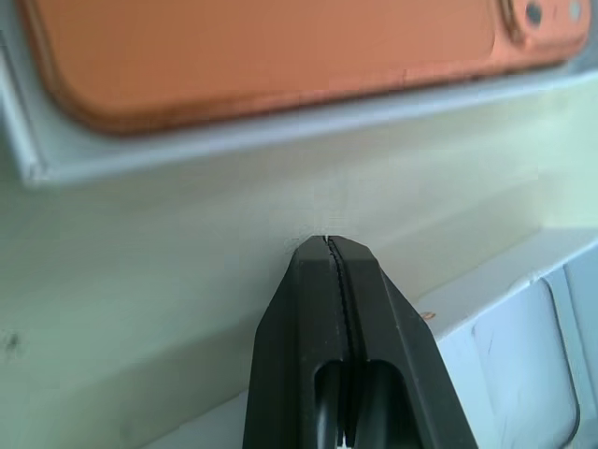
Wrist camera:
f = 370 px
Tell me the distance from the camera to the spot at (270, 169). A rough figure will do. -> Maybe 9 centimetres.
What's the depth to the spot at (208, 308)? A rough figure will do. -> It's about 9 centimetres away.
What depth does the camera see the spot at (199, 341) at? A rough figure will do. -> 9 centimetres or so.
Less than 10 centimetres between the lens and the spot at (142, 358)? Reply YES or NO. -> YES.
What distance separates the spot at (143, 362) from the camera? A rough figure will do. -> Somewhere near 8 centimetres.
distance from the spot at (339, 290) to the spot at (196, 311)? A rough figure will do. -> Just about 4 centimetres.
how far between the spot at (270, 169) and the spot at (199, 341)
A rough figure will do. -> About 5 centimetres.
